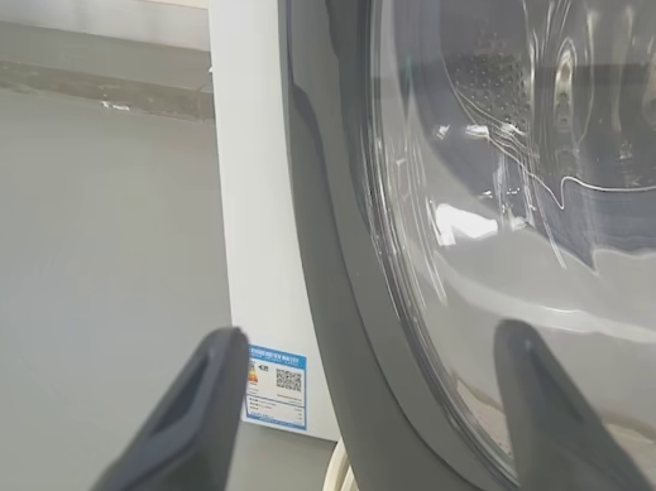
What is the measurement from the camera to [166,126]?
1.27 m

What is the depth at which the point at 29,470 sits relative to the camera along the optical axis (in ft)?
2.06

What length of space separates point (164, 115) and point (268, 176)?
91.6 centimetres

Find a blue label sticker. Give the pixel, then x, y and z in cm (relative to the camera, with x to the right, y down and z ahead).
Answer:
(277, 386), at (-4.9, 13.7, 60.5)

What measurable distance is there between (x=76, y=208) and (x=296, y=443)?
0.57 metres

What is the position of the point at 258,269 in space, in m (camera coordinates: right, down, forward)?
(-0.059, 0.022, 0.530)

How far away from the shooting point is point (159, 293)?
0.85 meters

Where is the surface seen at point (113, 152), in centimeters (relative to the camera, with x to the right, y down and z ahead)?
(-39.3, -16.9, 117.5)

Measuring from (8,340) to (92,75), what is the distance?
2.239 feet

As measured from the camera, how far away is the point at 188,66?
4.341ft

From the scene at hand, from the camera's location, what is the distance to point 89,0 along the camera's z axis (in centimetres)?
139.0

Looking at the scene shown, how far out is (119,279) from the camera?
2.888ft

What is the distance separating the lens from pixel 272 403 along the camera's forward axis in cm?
62.0

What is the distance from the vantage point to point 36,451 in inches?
25.52

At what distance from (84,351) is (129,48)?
33.16 inches
